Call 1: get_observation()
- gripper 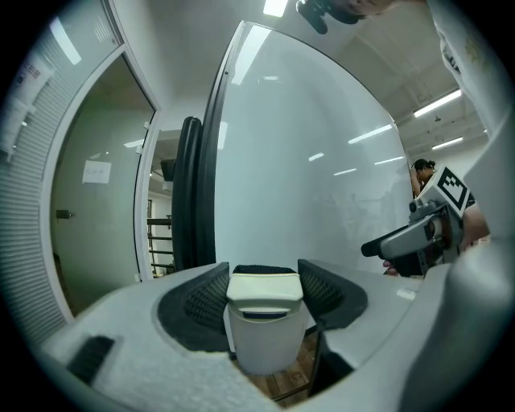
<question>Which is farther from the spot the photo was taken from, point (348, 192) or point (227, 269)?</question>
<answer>I'd go with point (348, 192).</answer>
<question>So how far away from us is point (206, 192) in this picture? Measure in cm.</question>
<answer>11.4cm from the camera.</answer>
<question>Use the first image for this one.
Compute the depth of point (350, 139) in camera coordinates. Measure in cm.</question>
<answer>It's 21.0cm away.</answer>
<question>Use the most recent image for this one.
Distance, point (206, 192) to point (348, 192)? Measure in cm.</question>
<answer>Around 22.3cm, point to point.</answer>
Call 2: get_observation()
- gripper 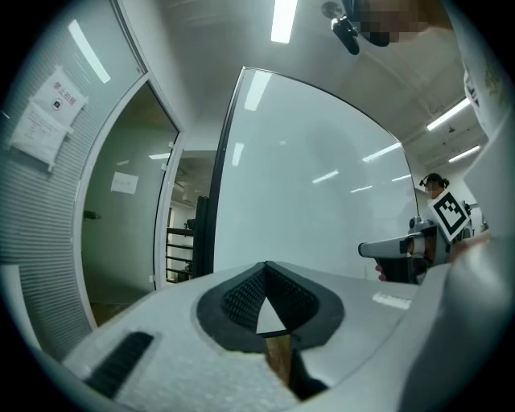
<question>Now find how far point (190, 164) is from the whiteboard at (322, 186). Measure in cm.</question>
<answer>About 404.8cm, straight-line.</answer>
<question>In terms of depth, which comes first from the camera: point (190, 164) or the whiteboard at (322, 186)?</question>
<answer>Going with the whiteboard at (322, 186).</answer>
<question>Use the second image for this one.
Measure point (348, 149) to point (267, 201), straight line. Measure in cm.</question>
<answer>Roughly 35.2cm.</answer>
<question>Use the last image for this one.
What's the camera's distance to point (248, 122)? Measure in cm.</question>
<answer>About 28.5cm from the camera.</answer>
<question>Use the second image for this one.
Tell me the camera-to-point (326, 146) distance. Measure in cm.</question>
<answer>32.4cm.</answer>
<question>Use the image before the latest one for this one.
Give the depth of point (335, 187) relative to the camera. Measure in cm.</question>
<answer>The camera is 17.7cm from point (335, 187).</answer>
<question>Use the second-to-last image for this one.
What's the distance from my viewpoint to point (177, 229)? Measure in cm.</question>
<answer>About 9.6cm.</answer>
